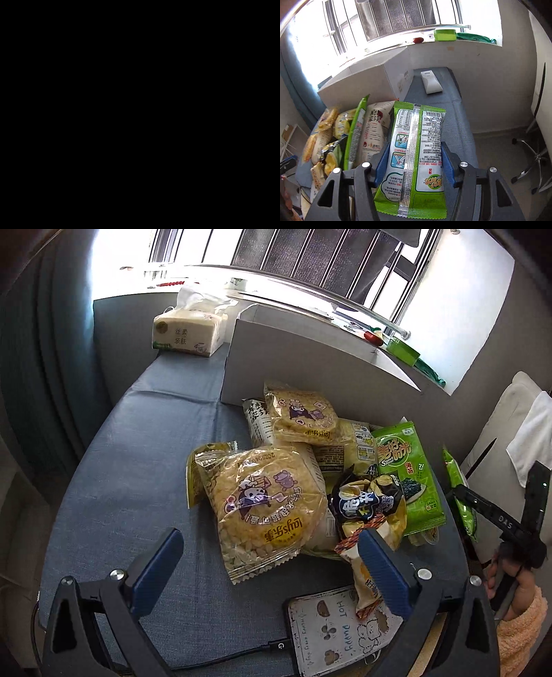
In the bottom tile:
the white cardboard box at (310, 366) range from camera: 23.3 cm
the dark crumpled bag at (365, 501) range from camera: 17.4 cm
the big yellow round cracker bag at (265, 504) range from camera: 13.5 cm
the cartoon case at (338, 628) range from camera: 12.8 cm
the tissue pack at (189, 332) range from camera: 31.4 cm
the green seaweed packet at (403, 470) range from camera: 22.4 cm
